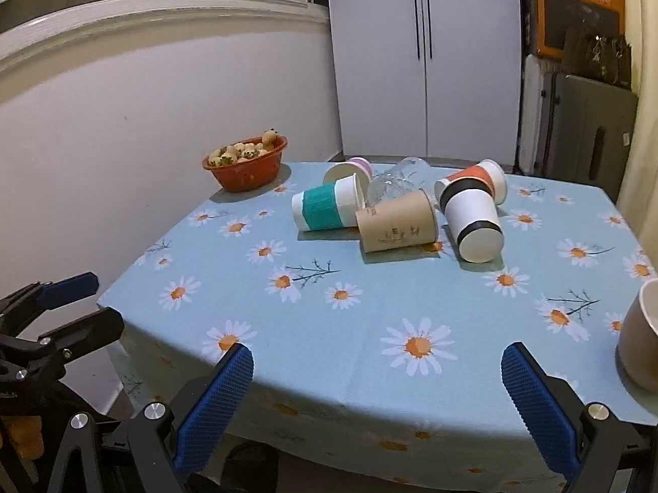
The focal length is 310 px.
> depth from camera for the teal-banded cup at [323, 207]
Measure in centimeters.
It's roughly 39.2 cm from the lens.
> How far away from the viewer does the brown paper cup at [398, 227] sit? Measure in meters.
About 0.349 m.
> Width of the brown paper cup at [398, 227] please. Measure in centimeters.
It measures about 5.8 cm.
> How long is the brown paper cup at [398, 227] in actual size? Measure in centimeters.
Probably 8.8 cm.
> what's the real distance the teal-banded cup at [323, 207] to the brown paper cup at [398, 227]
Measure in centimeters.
~10.6 cm
